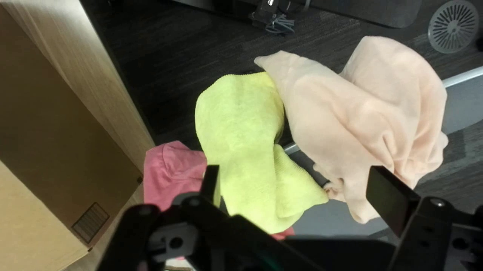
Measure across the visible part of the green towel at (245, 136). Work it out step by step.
Real span ≈ 19.8 cm
Opposite edges: (218, 79), (288, 227)
Apparent span = √((288 - 218)² + (227 - 79)²) = 164 px
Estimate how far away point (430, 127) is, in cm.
27.1
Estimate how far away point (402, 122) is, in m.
0.25
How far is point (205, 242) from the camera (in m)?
0.10
